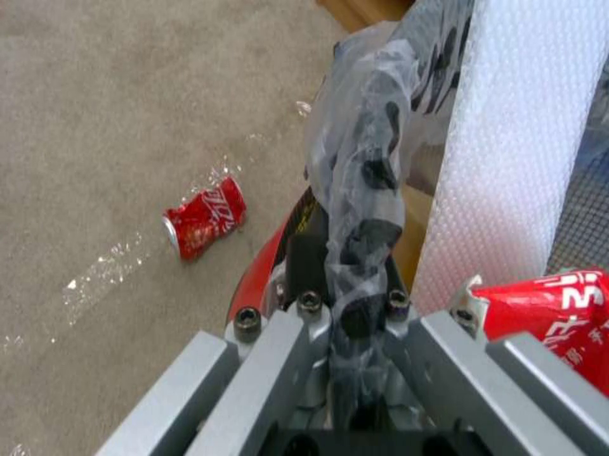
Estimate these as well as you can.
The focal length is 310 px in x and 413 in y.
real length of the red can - 11.9 centimeters
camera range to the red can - 48.4 centimeters
